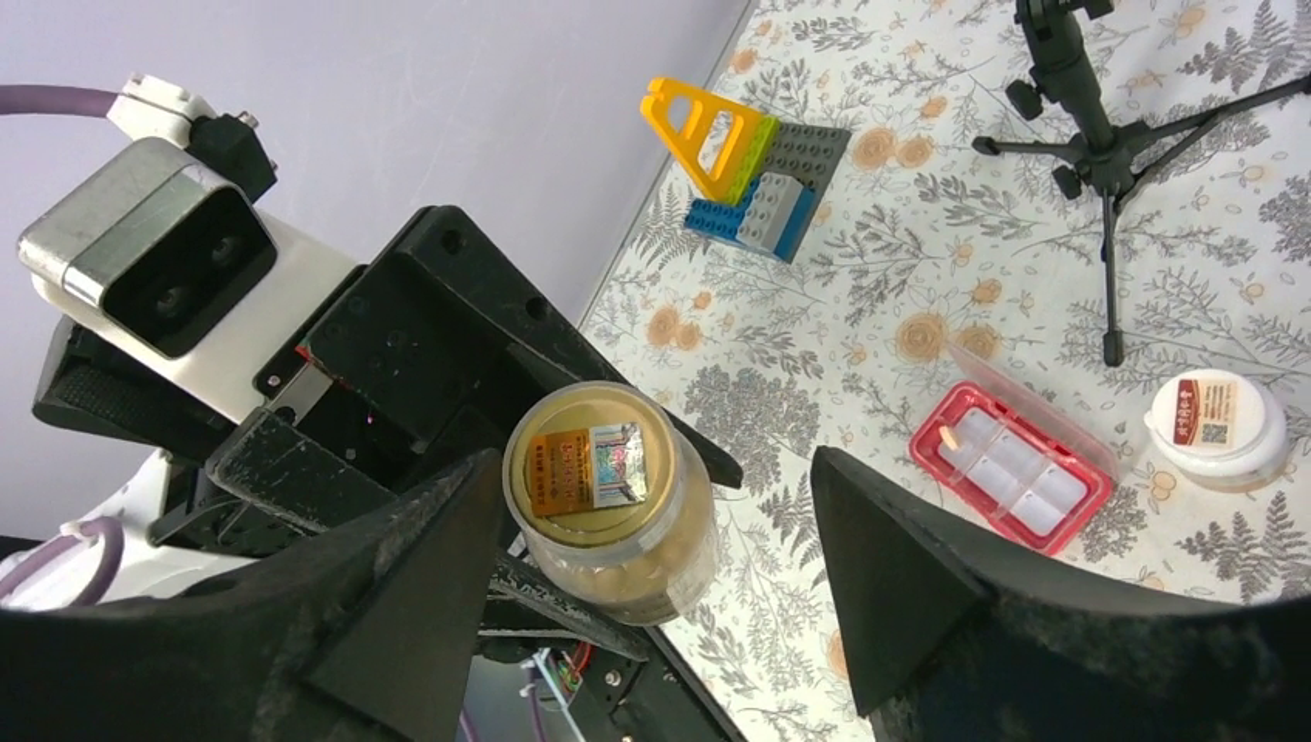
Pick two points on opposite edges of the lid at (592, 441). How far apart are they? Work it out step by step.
Physical size ≈ 3.7 cm
Endpoints: (592, 382), (592, 546)
Size in the image = 546 - 382 = 164 px
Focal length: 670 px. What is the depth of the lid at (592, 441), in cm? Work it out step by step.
Depth = focal length * physical size / size in the image = 670 * 3.7 / 164 = 15.1 cm
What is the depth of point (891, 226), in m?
0.55
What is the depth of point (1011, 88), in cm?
33.8
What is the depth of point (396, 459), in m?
0.22
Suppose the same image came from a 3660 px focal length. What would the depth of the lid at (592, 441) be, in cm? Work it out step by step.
Depth = focal length * physical size / size in the image = 3660 * 3.7 / 164 = 82.6 cm
